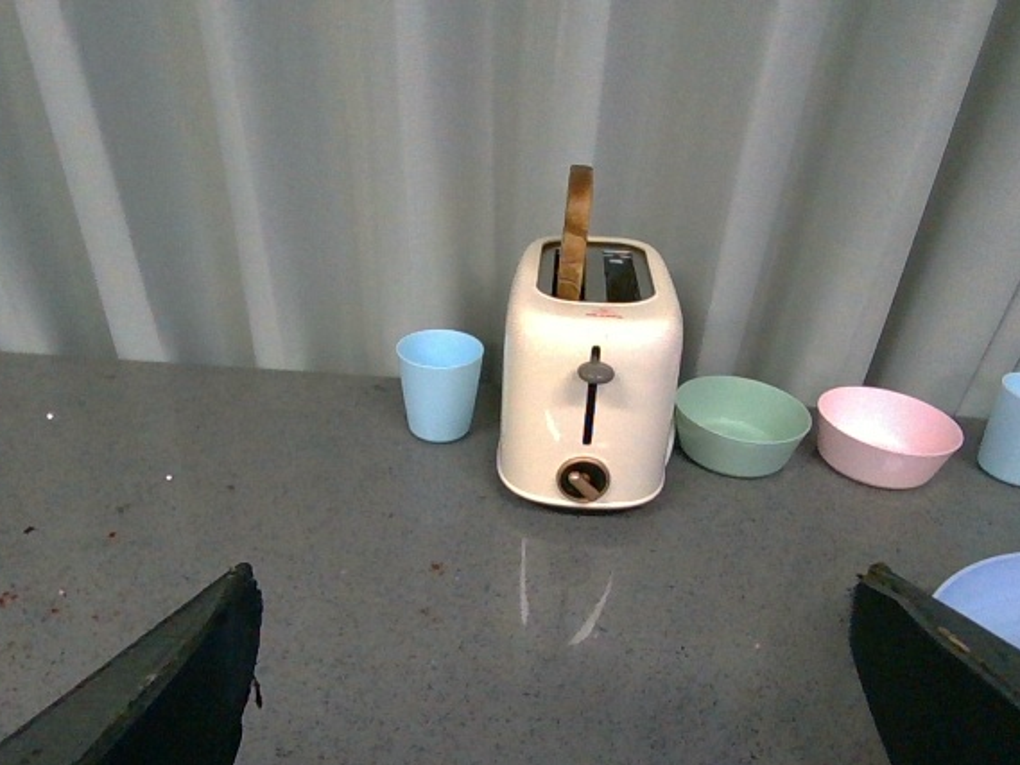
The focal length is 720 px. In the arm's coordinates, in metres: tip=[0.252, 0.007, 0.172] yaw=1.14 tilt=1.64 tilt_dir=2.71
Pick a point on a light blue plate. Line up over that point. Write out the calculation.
Light blue plate: pixel (1010, 592)
Going straight down, the gripper lands: below the image
Gap right in the image: about 0.302 m
Gap up in the image: about 0.250 m
Image right, in the arm's axes = (cos(yaw), sin(yaw)) = (cos(1.14), sin(1.14)) = (0.418, 0.909)
Image up, in the arm's axes = (-sin(yaw), cos(yaw)) = (-0.909, 0.418)
Move = gap right * image right + gap up * image up = 0.302 * (0.418, 0.909) + 0.250 * (-0.909, 0.418) = (-0.101, 0.379) m
New position = tip + move = (0.252, 0.007) + (-0.101, 0.379) = (0.151, 0.386) m
Distance to move = sqrt((-0.101)^2 + 0.379^2) = 0.392 m
Already lined up (within 0.02 m)? 0.392 >= 0.02, so no
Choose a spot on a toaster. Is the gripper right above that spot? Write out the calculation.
Toaster: pixel (590, 366)
Going straight down, the gripper lands: below the image
Gap right in the image: about 0.063 m
Gap up in the image: about 0.368 m
Image right, in the arm's axes = (cos(yaw), sin(yaw)) = (cos(1.14), sin(1.14)) = (0.418, 0.909)
Image up, in the arm's axes = (-sin(yaw), cos(yaw)) = (-0.909, 0.418)
Move = gap right * image right + gap up * image up = 0.063 * (0.418, 0.909) + 0.368 * (-0.909, 0.418) = (-0.308, 0.211) m
New position = tip + move = (0.252, 0.007) + (-0.308, 0.211) = (-0.056, 0.218) m
Distance to move = sqrt((-0.308)^2 + 0.211^2) = 0.373 m
Lined up (within 0.02 m)? 0.373 >= 0.02, so no
